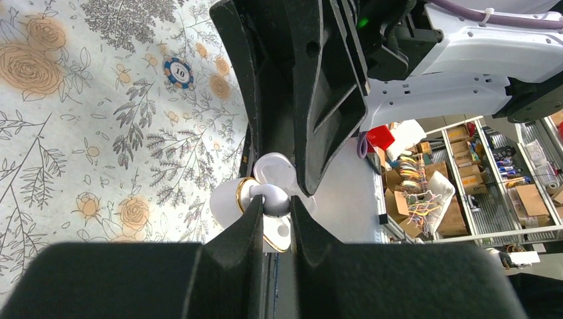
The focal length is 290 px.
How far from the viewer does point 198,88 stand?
37.4 centimetres

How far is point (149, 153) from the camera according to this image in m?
0.290

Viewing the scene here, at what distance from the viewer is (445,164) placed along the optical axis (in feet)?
12.780

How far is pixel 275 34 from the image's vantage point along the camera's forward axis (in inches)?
7.10

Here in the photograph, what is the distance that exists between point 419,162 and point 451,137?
87.9 centimetres

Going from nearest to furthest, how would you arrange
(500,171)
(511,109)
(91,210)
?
(91,210) → (511,109) → (500,171)

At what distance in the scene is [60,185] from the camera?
0.220 m

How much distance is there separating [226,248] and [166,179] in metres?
0.243

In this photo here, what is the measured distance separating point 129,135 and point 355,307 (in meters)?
0.296

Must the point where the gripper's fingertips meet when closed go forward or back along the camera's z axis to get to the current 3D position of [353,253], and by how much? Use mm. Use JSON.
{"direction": "back", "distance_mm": 115}

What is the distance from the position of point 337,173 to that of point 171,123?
42.9 cm

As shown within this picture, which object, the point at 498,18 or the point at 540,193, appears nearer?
the point at 498,18

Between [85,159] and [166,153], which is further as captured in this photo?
[166,153]

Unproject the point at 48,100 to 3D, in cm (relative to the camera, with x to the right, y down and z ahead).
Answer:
(-19.0, -5.1, 23.0)

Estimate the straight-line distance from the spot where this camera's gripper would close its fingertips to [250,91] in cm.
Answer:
7.1

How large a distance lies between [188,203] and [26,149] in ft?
0.475

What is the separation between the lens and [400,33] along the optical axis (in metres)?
0.262

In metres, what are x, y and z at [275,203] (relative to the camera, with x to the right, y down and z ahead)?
(-0.004, 0.021, 0.146)

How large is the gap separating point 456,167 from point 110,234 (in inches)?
170.77

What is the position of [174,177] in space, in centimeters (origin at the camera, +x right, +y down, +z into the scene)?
(-11.7, 1.6, 30.6)

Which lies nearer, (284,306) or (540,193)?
(284,306)

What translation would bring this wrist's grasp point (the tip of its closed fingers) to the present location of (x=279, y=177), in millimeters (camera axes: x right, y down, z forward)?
(1, -10, 9)

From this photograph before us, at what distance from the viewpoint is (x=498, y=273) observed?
1.28 inches

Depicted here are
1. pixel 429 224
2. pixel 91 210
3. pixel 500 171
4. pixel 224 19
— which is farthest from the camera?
pixel 500 171

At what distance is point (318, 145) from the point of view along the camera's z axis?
169 mm

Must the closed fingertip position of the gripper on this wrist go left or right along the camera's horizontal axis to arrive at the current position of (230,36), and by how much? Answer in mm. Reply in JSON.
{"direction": "left", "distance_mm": 31}

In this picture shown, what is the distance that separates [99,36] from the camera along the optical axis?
0.282 meters
